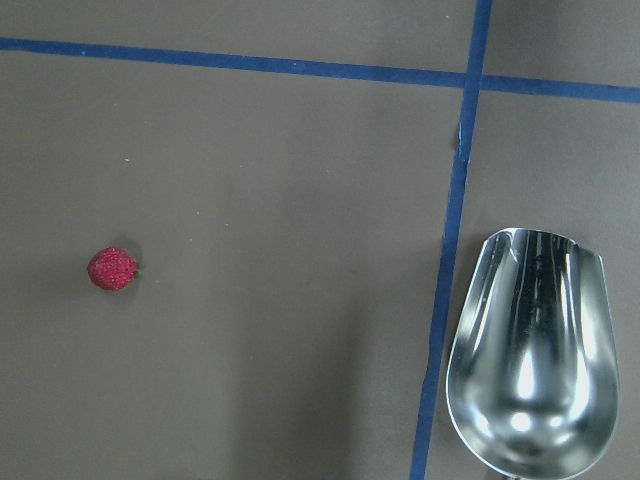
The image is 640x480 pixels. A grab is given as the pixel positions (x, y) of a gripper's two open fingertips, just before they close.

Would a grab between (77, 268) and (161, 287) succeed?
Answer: Yes

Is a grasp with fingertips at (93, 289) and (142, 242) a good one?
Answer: Yes

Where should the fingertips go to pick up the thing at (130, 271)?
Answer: [[116, 233], [125, 302]]

